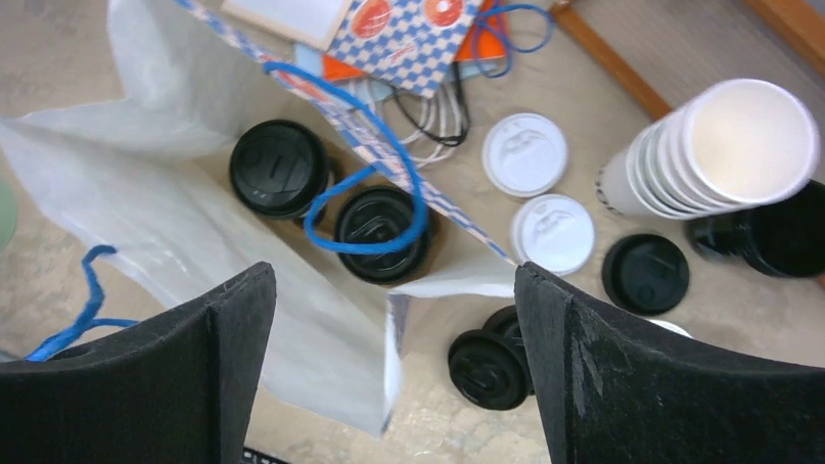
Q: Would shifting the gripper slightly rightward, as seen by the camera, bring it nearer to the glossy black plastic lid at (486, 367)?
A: Yes.
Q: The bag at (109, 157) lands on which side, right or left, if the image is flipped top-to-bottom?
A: Left.
